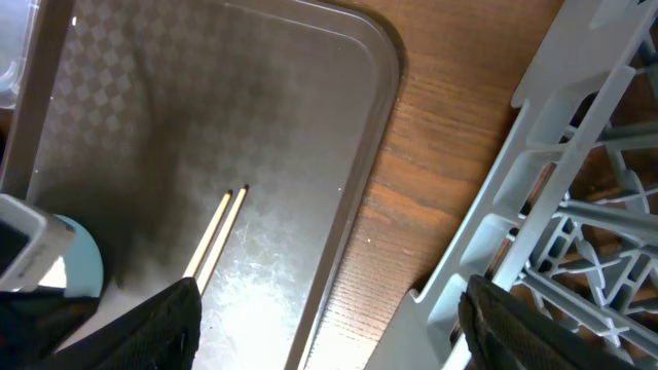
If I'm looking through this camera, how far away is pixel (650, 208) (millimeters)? Somewhere near 223 millimeters.
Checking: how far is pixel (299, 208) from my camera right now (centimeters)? Somewhere near 26.3 centimeters.
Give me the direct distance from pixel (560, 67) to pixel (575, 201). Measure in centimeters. About 8.8 centimeters, straight-line.
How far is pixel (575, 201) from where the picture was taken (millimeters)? That's 217 millimeters.
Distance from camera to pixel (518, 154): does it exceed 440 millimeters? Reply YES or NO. NO.
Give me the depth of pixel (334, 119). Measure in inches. Depth: 10.1 inches.
